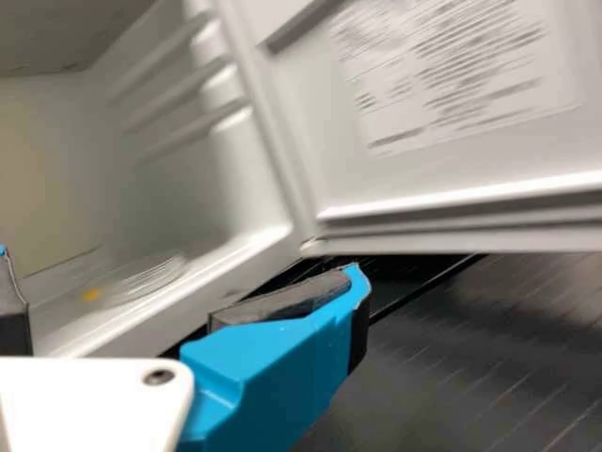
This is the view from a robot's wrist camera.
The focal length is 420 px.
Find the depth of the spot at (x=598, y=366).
17.7 centimeters.
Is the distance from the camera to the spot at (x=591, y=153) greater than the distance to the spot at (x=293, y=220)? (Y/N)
N.
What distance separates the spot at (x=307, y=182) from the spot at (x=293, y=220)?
3.7 centimeters.
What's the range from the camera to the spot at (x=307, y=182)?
38.1 centimeters.
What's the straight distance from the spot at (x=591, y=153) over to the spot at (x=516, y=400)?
13.6 centimeters.
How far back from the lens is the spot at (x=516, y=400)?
17.5 centimeters.
